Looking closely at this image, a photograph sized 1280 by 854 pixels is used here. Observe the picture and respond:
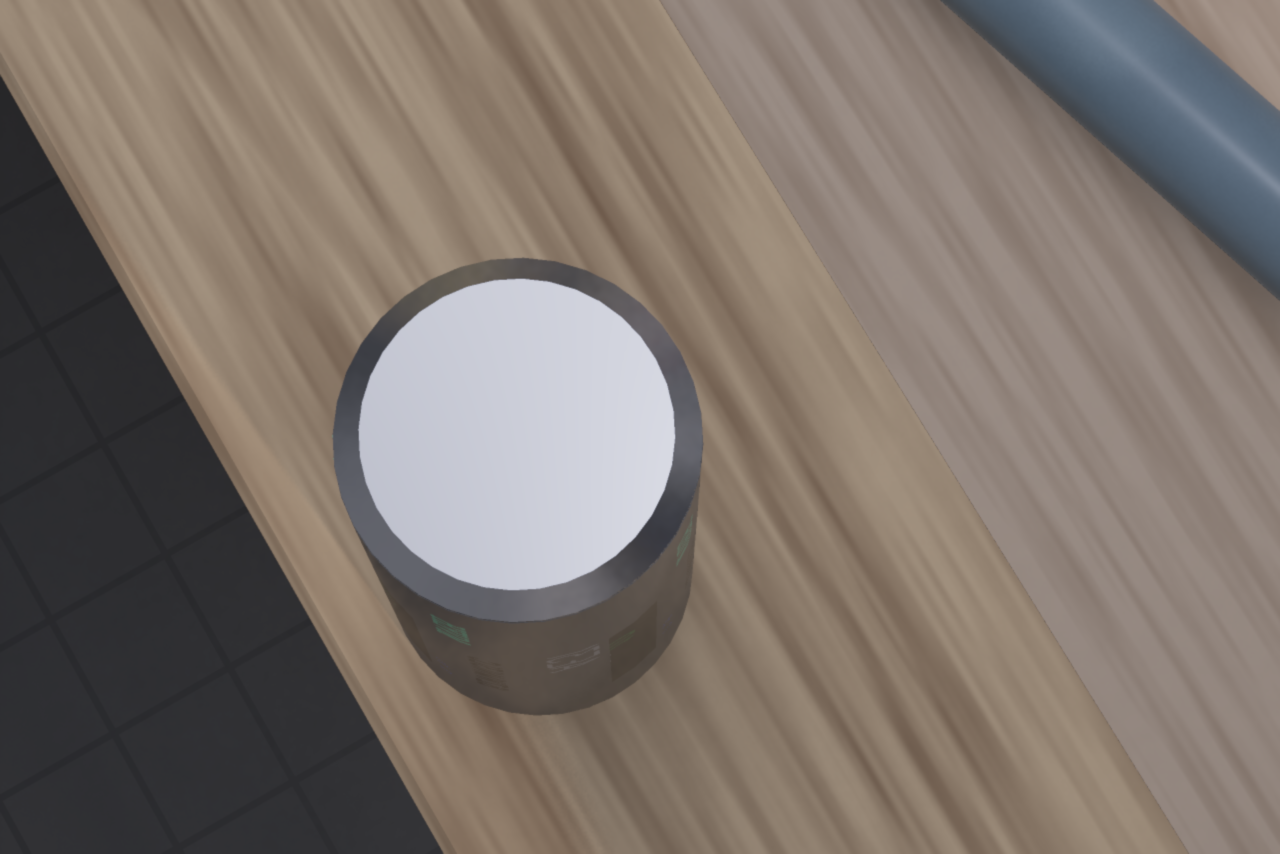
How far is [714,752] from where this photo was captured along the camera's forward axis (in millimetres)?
682

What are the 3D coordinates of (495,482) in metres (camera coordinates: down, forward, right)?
(0.008, 0.555, -0.020)

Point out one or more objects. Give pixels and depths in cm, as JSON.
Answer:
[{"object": "can", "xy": [525, 480], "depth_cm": 55.5}]

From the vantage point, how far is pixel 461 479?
1.821 ft

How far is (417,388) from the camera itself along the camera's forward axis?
55.7cm

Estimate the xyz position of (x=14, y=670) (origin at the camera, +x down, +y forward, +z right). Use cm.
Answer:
(9.2, 147.5, -23.6)

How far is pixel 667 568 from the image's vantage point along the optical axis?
58.1 cm

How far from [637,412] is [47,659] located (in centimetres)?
95.0

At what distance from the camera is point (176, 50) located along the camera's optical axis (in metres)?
0.705

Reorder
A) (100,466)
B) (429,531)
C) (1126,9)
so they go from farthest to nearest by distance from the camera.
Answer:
(100,466)
(1126,9)
(429,531)

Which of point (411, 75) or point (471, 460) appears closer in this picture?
point (471, 460)

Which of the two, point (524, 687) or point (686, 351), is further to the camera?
point (686, 351)

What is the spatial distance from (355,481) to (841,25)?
18.5 cm

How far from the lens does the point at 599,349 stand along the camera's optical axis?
558 millimetres

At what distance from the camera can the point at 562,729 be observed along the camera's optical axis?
0.683m

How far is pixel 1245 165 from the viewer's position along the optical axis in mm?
674

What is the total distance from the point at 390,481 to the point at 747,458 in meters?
0.147

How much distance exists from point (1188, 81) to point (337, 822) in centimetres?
84.1
